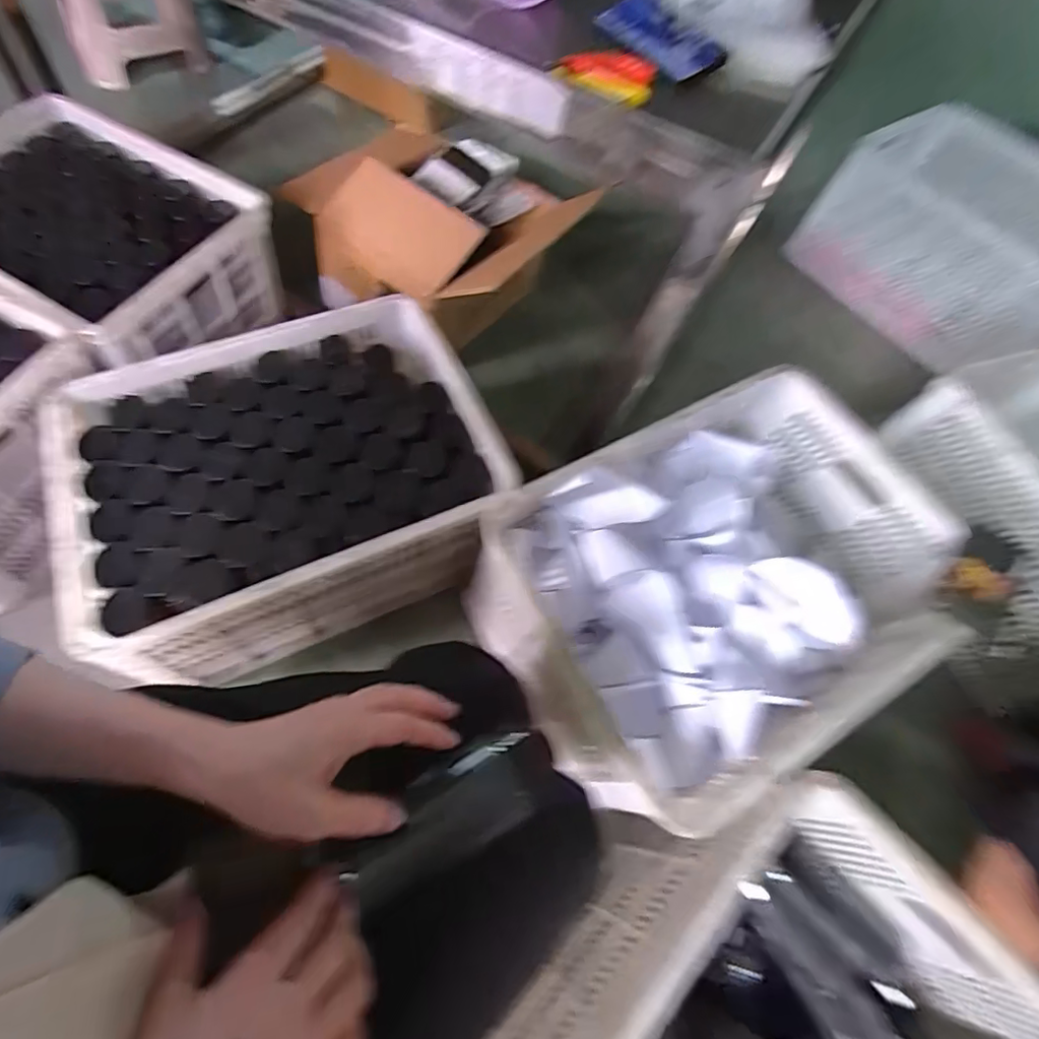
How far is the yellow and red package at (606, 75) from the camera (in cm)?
64.1
